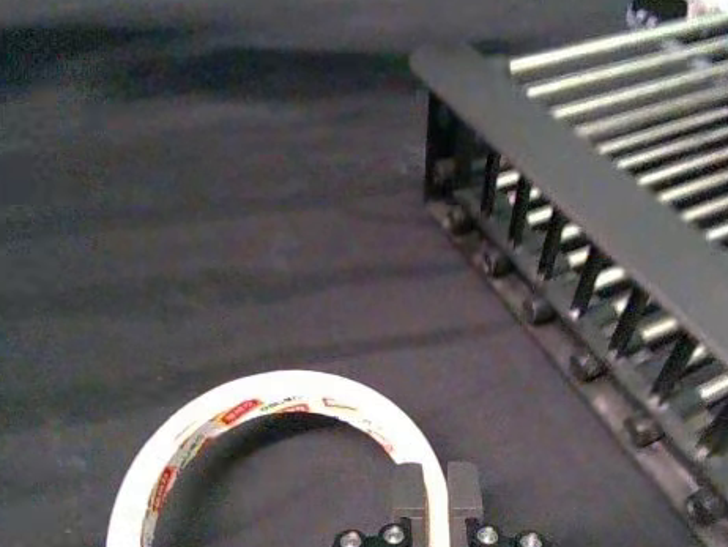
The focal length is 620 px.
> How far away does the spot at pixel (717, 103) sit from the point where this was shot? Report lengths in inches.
14 in
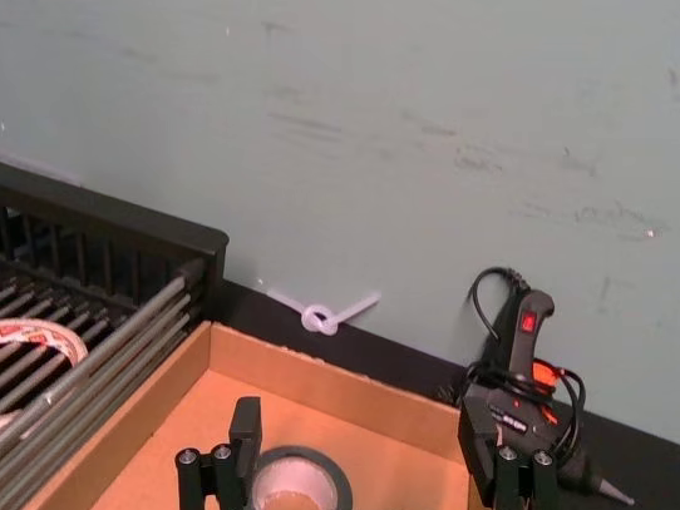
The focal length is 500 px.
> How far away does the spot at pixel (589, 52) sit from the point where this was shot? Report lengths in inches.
11 in
